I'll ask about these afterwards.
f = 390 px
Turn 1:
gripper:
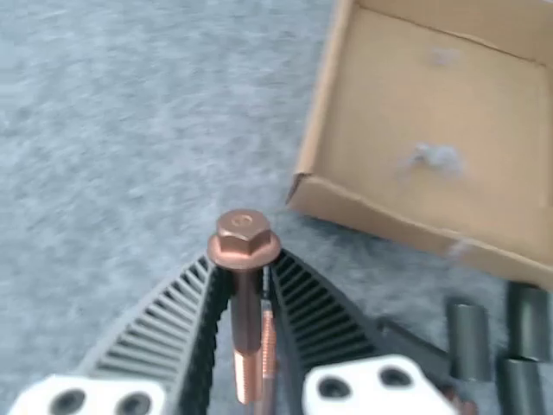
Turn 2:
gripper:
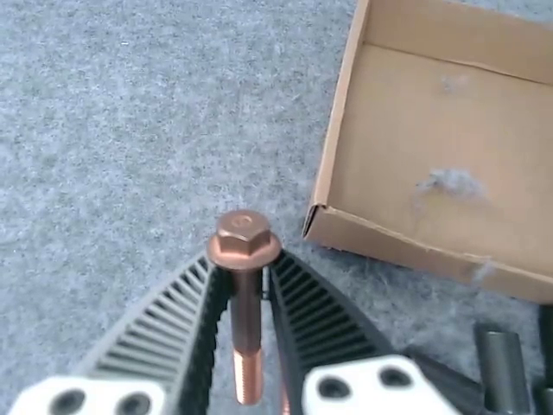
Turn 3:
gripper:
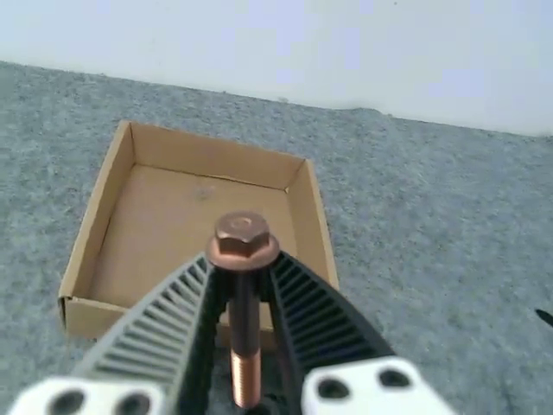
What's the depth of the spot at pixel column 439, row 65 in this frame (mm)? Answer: 541
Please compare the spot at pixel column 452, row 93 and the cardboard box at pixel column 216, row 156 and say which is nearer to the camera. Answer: cardboard box at pixel column 216, row 156
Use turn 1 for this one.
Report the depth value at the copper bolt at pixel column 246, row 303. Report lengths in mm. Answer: 120
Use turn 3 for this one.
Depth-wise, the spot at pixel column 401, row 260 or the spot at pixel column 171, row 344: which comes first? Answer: spot at pixel column 171, row 344
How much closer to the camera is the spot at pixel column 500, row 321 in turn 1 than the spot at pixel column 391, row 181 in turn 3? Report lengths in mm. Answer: 250
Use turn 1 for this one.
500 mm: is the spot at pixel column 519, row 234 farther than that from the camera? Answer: no
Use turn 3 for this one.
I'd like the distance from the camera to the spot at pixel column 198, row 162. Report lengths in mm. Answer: 375
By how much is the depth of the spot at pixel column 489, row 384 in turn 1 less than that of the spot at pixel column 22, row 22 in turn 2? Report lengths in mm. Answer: 91
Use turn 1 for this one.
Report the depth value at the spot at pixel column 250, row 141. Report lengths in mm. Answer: 228
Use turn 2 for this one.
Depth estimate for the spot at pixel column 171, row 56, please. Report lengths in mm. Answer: 274
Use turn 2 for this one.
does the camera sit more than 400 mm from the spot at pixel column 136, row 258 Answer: no
